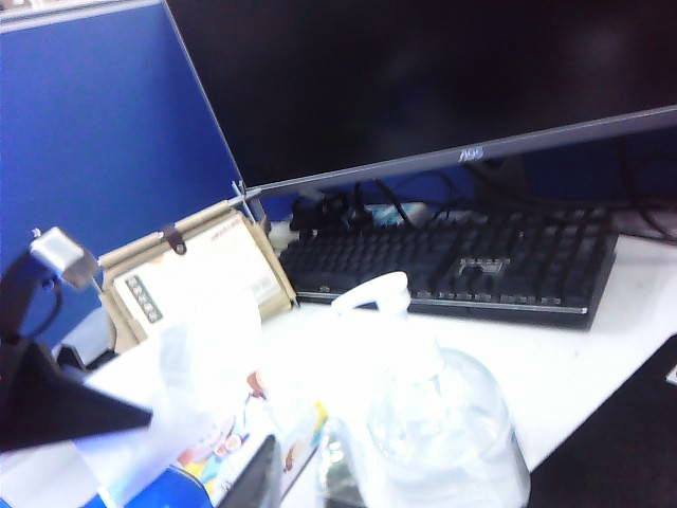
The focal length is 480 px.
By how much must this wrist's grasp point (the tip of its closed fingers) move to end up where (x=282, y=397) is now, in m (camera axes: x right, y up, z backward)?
(-0.038, -0.073, -0.271)

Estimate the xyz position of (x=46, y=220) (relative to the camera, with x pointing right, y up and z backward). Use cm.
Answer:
(-40.9, 4.4, -66.3)

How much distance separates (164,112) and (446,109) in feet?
1.693

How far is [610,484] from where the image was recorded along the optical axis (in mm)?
285

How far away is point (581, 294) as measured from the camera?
15.55 inches

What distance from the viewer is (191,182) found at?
2.737ft

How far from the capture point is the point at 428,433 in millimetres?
263

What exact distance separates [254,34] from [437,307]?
35.4 cm

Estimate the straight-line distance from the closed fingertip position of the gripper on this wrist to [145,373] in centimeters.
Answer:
24.4

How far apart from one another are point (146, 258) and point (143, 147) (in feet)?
0.949

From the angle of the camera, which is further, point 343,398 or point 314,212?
point 314,212

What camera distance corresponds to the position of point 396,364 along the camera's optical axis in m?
0.263

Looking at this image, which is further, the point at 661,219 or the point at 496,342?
the point at 661,219

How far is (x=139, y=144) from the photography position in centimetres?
76.4

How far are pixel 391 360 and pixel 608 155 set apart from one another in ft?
1.358

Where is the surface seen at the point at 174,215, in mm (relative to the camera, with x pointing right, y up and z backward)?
(-287, 62, -811)

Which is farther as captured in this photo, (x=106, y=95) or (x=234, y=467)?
(x=106, y=95)

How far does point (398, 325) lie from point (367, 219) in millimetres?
436

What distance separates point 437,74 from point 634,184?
26.1cm

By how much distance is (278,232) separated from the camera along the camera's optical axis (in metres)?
0.801

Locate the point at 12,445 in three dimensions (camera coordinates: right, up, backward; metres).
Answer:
(-0.183, -0.106, -0.265)

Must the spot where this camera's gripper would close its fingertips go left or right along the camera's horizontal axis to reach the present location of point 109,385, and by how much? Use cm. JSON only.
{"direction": "left", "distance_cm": 13.1}

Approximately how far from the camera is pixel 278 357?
0.526 meters

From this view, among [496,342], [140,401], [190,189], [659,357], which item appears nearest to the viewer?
[140,401]

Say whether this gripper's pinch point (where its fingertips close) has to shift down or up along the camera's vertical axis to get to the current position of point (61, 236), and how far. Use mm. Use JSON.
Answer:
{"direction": "up", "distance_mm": 47}

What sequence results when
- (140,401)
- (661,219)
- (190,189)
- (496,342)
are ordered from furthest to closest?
1. (190,189)
2. (661,219)
3. (496,342)
4. (140,401)

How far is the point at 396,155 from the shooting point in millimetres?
524
